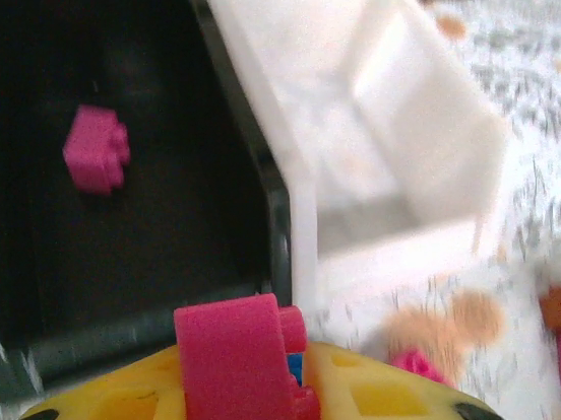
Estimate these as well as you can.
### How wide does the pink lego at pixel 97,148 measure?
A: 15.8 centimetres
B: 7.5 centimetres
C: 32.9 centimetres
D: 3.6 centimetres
D

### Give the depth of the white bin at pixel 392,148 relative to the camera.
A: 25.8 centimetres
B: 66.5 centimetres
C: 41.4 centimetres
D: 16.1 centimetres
A

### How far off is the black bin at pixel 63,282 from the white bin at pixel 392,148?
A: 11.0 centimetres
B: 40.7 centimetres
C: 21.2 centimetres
C

